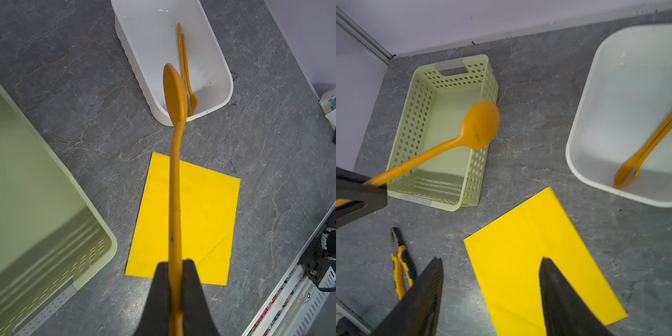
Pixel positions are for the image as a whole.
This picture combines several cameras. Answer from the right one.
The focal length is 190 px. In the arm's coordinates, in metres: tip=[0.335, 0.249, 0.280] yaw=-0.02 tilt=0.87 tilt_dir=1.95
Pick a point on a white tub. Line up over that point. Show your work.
White tub: at (580, 116)
Spot straight below the gripper: (554, 239)
Error right in the picture ≈ 0.065 m
Error up in the picture ≈ 0.172 m
Picture right, in the arm's axes = (cos(yaw), sin(yaw)) = (cos(-0.02), sin(-0.02)) = (1.000, -0.020)
Picture up, in the arm's axes = (-sin(yaw), cos(yaw)) = (0.020, 1.000)
Move = error right · picture right + error up · picture up = 0.065 · (1.000, -0.020) + 0.172 · (0.020, 1.000) = (0.068, 0.171) m
New position = tip + move = (0.335, 0.249) + (0.068, 0.171) = (0.403, 0.420) m
Distance to move = √(0.068² + 0.171²) = 0.184 m
Lined up before the move (within 0.02 m)? 0.184 ≥ 0.02, so no
